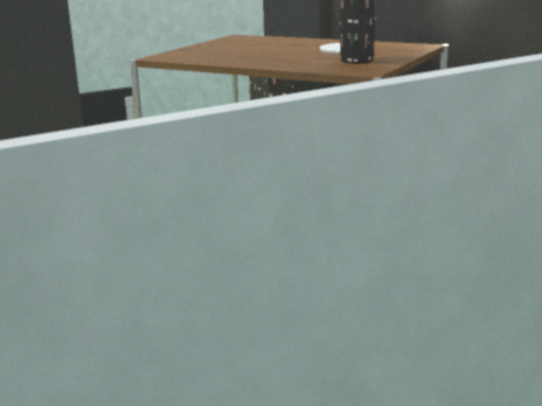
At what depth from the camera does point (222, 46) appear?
1345 mm

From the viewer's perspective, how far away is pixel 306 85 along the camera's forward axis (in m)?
2.024

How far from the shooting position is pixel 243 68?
1.129 m

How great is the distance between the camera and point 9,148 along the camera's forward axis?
46.5 centimetres

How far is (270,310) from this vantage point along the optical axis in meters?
0.616

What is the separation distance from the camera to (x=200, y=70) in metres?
1.170

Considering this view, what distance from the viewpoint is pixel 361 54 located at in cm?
112.6

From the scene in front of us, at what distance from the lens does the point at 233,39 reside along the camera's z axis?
142.5 cm
